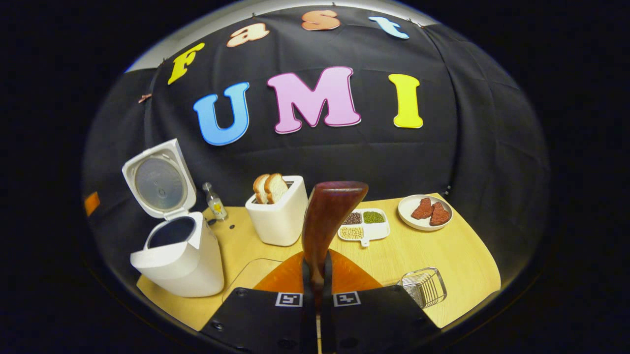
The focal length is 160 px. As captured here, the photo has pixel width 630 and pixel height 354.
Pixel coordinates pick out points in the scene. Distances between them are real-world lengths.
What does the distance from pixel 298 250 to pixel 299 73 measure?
0.725 metres

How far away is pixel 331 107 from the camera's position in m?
0.560

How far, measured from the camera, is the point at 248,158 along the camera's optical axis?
0.664 m

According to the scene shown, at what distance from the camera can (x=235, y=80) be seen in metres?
0.509

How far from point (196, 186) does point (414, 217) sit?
1.049 metres

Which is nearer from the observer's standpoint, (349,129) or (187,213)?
(187,213)

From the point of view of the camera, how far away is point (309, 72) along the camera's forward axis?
497mm

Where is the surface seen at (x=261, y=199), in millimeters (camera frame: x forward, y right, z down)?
(408, -150, 61)

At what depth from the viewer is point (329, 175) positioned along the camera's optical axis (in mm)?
680

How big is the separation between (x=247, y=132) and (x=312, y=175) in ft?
1.199

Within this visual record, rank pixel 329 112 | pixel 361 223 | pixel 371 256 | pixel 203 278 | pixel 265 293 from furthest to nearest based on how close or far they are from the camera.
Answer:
1. pixel 329 112
2. pixel 361 223
3. pixel 371 256
4. pixel 203 278
5. pixel 265 293

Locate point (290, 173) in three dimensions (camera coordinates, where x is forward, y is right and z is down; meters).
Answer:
(0.687, -0.114, -0.031)

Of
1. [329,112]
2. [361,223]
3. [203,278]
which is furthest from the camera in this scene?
[329,112]

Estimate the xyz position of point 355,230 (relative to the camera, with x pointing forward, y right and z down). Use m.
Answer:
(0.433, 0.114, 0.168)

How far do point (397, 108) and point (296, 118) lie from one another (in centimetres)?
43.1

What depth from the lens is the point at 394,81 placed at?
1.597ft

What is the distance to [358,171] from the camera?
0.666 m

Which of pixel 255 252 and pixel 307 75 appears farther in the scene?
pixel 307 75

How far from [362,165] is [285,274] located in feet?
2.035

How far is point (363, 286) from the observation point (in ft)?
0.240

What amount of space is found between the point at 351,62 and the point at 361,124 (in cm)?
31.8

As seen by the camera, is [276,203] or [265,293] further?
[276,203]

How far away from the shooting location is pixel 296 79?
0.513 m
